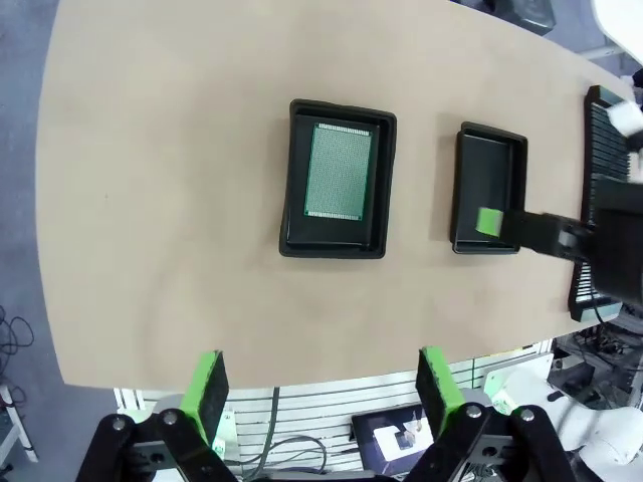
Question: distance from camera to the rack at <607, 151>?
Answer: About 56.3 centimetres.

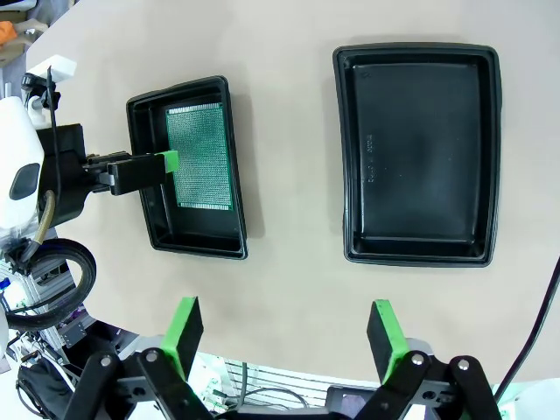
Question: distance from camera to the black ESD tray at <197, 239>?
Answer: About 37.2 centimetres.

